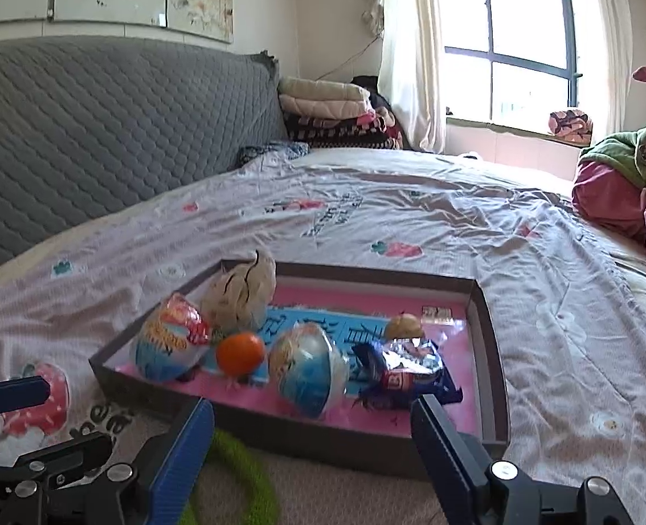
From the viewpoint of this photo, the surface at (521, 123) is 101.9 inches away.
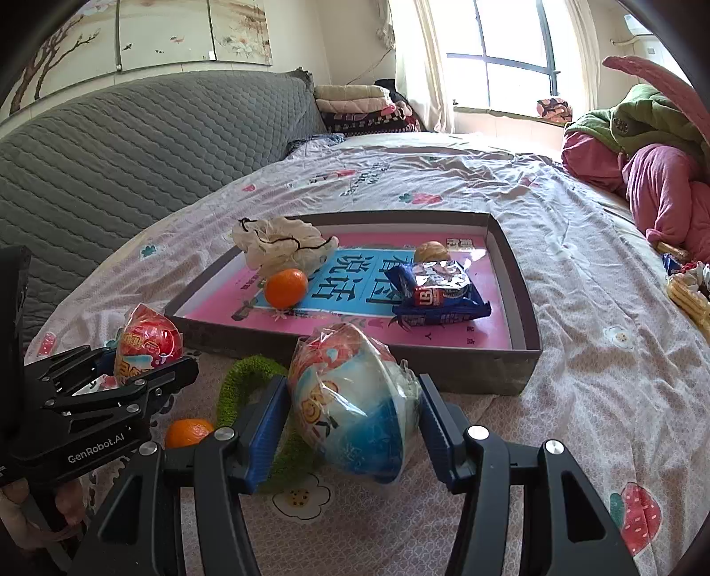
From the viewpoint of this photo, the surface at (506, 230) is 12.3 inches away.
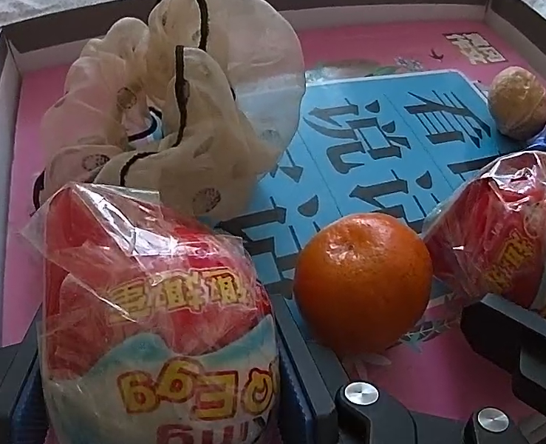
From the viewpoint of this photo, the surface at (16, 85) is 7.2 inches away.
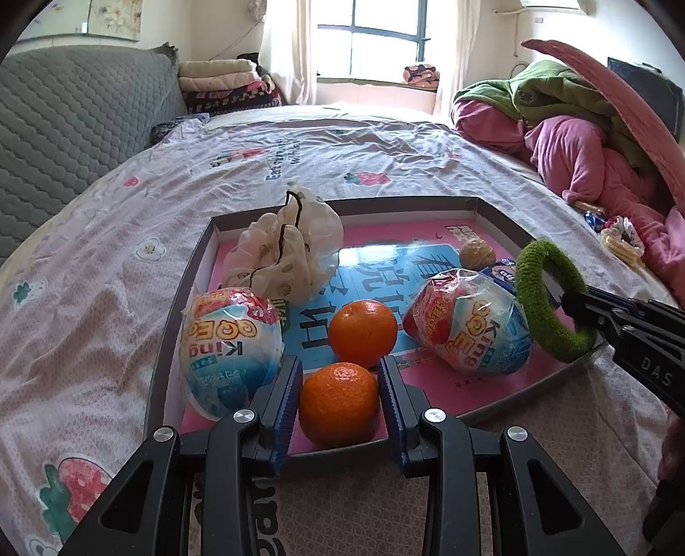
From the viewpoint of this photo, the surface at (260, 154) is 19.5 inches away.
